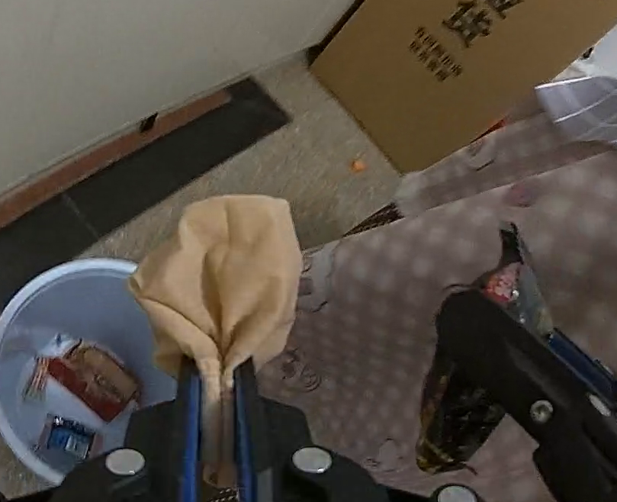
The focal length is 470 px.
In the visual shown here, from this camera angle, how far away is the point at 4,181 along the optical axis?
0.578 metres

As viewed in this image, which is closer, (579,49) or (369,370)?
(369,370)

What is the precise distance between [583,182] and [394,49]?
3.254 ft

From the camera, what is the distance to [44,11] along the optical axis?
1.197ft

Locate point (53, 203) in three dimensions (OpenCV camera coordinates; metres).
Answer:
(-0.431, -0.083, 0.713)

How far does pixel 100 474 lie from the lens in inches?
2.74

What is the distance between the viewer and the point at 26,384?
22.03 inches

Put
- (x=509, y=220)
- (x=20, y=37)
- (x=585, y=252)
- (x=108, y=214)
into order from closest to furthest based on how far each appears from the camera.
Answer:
(x=585, y=252), (x=509, y=220), (x=20, y=37), (x=108, y=214)

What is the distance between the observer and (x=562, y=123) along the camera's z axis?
31.8 centimetres

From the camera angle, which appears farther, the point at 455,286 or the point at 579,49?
the point at 579,49

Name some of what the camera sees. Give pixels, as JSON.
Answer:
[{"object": "wrapper", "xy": [452, 406]}]

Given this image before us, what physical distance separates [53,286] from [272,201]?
15.66 inches

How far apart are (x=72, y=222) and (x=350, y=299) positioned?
0.565 metres

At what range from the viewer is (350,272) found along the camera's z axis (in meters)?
0.358

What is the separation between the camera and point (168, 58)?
2.208 feet

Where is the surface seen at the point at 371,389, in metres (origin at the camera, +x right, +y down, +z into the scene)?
(0.061, 0.126, 0.420)

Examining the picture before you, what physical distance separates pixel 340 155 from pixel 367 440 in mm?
876

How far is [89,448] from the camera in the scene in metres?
0.571
